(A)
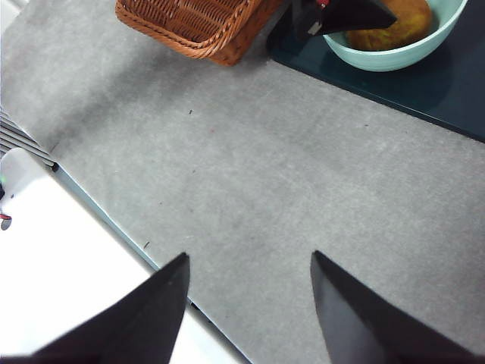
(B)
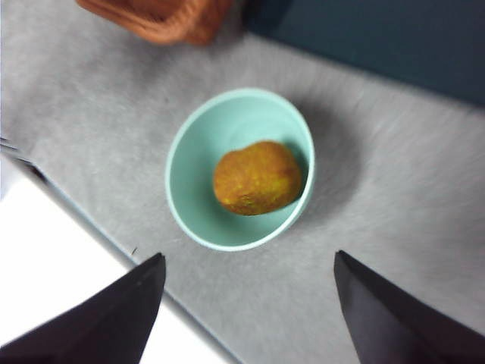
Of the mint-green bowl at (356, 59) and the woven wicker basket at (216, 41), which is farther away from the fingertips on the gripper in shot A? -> The woven wicker basket.
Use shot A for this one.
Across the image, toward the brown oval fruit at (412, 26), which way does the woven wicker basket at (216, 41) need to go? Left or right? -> Right.
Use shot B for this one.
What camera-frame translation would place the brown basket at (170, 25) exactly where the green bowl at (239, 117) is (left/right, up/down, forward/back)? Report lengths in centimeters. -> Right by 6.0 centimeters, down by 8.2 centimeters and back by 1.7 centimeters.
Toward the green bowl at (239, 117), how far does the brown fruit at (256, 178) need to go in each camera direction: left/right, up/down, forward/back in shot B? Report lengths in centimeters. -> Left by 1.3 centimeters, up by 4.9 centimeters and forward by 3.1 centimeters.
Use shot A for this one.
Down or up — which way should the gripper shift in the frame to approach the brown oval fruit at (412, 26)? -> Up.
